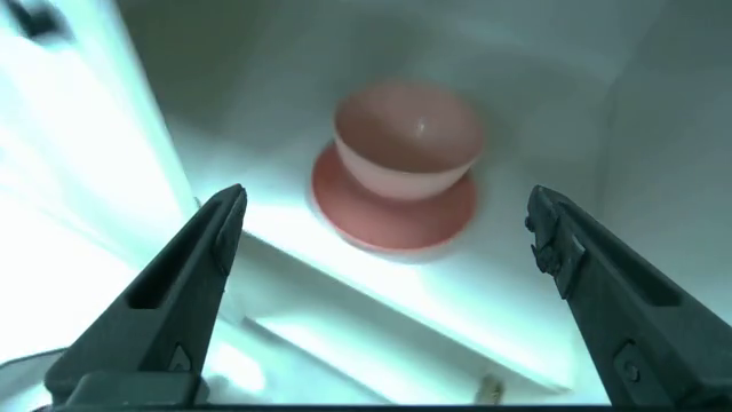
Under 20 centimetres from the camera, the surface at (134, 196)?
No
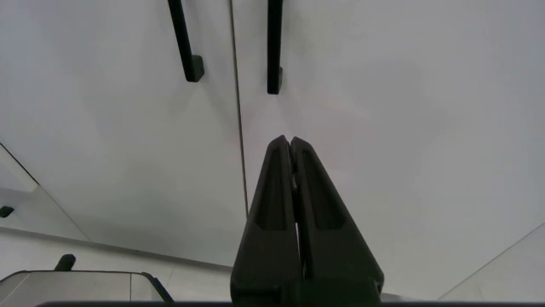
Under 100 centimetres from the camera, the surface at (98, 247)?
Yes
